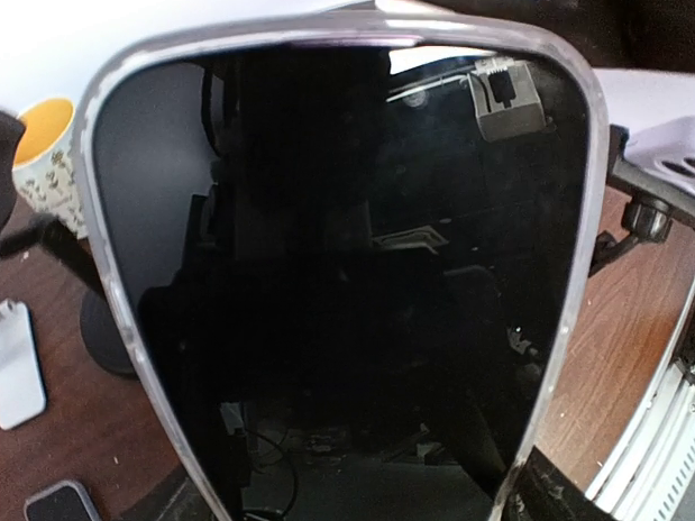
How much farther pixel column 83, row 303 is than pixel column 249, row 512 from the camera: 8.2 in.
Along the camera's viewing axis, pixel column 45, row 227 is 6.3 in out.
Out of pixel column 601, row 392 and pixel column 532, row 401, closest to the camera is pixel column 532, row 401.
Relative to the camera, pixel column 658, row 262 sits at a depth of 14.8 in.
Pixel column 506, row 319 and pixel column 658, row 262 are 19.3 in apart.
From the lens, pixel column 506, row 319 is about 2.4 in away.
